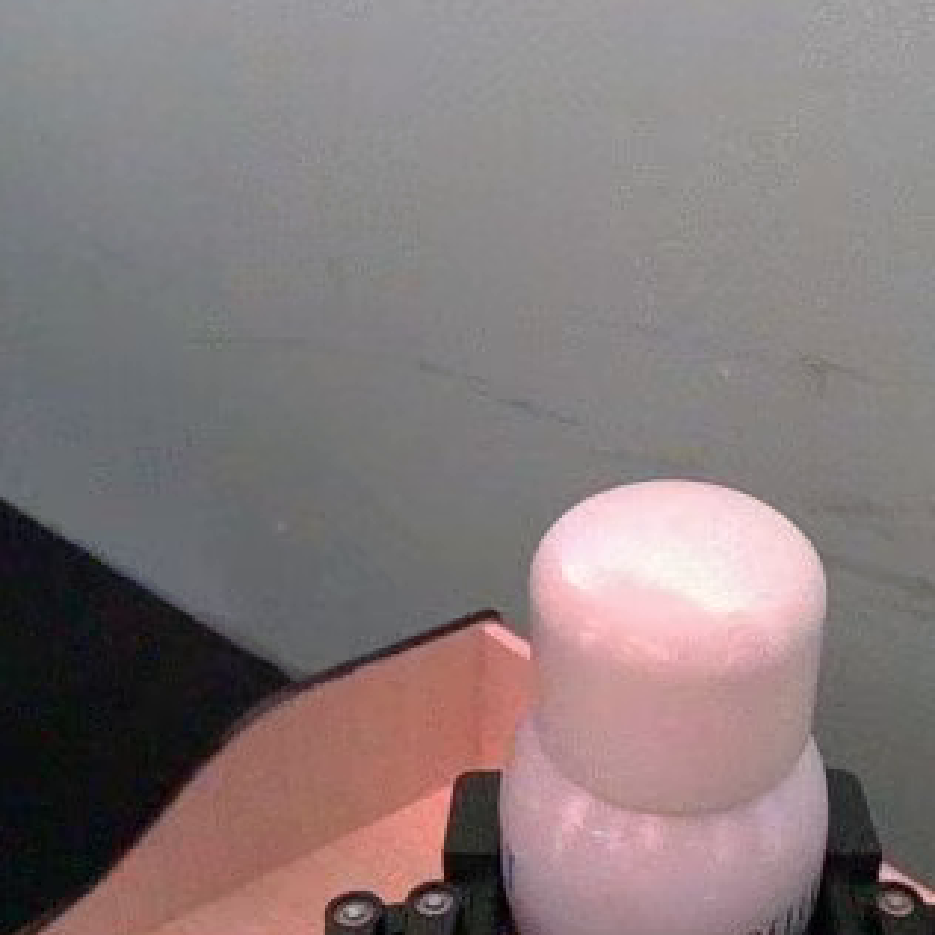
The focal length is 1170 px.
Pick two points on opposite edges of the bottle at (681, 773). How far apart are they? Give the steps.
Physical span ≈ 3.8 cm
Edge pixels: (503, 776), (820, 772)
Span in the image = √((820 - 503)² + (776 - 772)²) = 317 px
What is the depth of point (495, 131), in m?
0.401
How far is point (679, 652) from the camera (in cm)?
12.1
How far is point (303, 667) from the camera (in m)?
0.575
